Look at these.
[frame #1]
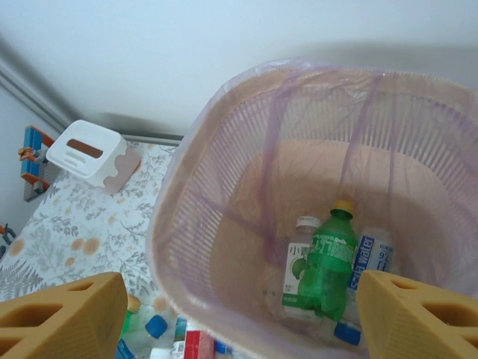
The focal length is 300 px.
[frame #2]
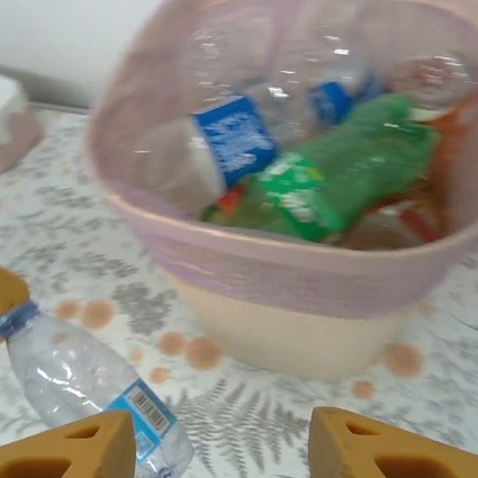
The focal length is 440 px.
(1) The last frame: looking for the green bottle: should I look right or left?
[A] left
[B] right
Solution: B
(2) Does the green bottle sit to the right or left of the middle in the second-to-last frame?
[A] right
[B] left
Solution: A
